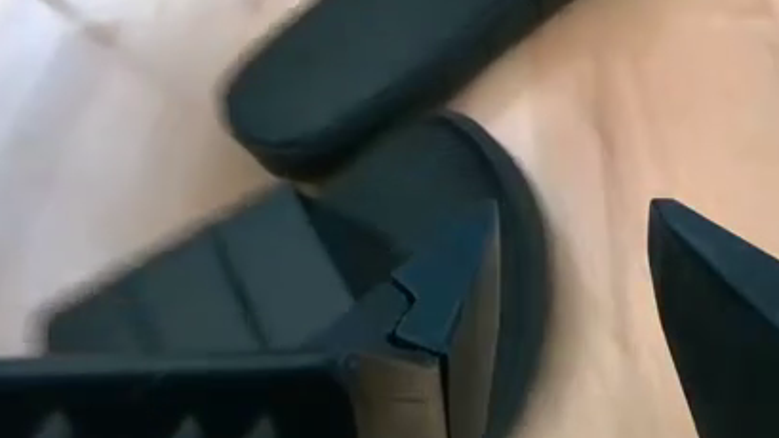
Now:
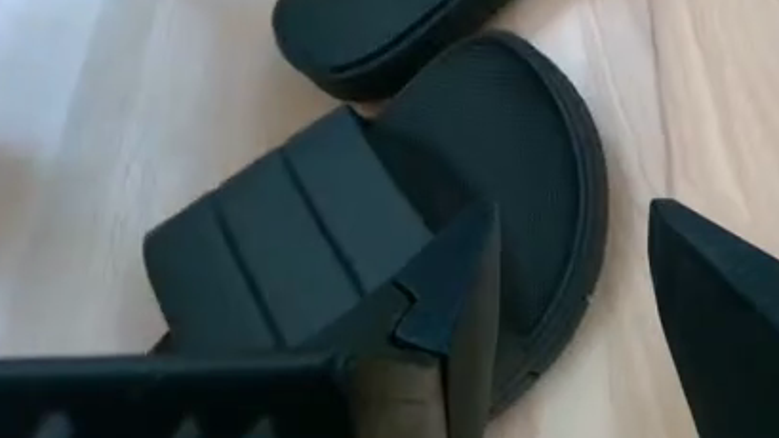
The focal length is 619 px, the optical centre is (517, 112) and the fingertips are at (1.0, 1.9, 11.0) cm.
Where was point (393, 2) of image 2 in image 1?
[347, 81]
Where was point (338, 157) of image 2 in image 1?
[274, 233]
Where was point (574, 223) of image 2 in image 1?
[519, 301]
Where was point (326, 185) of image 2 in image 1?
[255, 261]
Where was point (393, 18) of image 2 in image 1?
[346, 95]
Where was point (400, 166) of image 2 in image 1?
[338, 244]
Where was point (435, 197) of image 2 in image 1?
[367, 271]
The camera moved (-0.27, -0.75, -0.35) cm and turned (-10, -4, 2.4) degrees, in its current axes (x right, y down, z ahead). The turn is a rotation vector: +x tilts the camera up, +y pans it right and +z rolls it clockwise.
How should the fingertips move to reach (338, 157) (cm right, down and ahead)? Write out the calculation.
Same point in image 1: (274, 233)
Lens distortion: small
With the camera's turn undone = (274, 233) rotated by (10, 4, -2.4) degrees = (330, 131)
Shift in y = 131 - 157 = -26 px
Pixels from centre = 131 - 112 = 19 px
Depth = (focal length * move down - pixels from centre * move ahead) / shift = (619 * (-0.75) - 19 * (-0.35)) / (-26) = (-464.25 - (-6.65)) / (-26) = -457.6 / (-26) = 17.6 cm
Right of the camera = (x - centre x) * depth / focal length = (338 - 517) * 17.6 / 619 = -5.1 cm
Down from the camera = (y - centre y) * depth / focal length = (157 - 112) * 17.6 / 619 = 1.3 cm
Offset = (right, down, depth) - fingertips = (-5.1, 1.3, 17.6) - (1.0, 1.9, 11.0) = (-6.1, -0.6, 6.6) cm
Between the fingers? no
